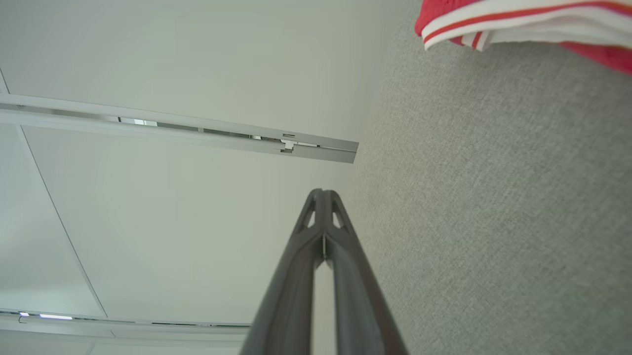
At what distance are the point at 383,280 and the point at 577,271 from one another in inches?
7.34

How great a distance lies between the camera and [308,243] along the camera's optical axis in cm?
7.6

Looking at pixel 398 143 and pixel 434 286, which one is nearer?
pixel 434 286

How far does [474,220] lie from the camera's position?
166mm

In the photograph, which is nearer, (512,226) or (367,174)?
(512,226)

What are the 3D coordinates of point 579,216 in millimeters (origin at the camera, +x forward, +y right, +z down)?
(109, 124, 19)

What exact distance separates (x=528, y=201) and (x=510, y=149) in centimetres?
3.3

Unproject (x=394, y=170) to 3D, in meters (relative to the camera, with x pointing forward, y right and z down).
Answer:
(0.280, 0.091, -0.007)

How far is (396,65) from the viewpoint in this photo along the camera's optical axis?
0.317 meters

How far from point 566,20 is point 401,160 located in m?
0.181

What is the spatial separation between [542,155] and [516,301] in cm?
8.3

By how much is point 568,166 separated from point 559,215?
24 millimetres

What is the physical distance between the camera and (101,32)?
0.401 m

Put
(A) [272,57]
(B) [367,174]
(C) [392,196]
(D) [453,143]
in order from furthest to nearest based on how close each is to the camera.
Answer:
(A) [272,57]
(B) [367,174]
(C) [392,196]
(D) [453,143]

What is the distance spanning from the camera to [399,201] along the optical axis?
0.261m

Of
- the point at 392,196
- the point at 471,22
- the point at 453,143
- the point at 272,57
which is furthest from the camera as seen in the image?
the point at 272,57

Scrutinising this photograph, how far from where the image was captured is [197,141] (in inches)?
19.92

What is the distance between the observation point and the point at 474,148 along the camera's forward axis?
0.566ft

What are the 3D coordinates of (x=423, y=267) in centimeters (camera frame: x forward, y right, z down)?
(21.2, 9.5, 8.0)

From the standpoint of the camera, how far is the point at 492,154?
0.518 feet

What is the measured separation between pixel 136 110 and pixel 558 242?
0.606m

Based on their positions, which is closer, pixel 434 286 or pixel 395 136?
pixel 434 286

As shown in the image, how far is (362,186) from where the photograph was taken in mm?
377
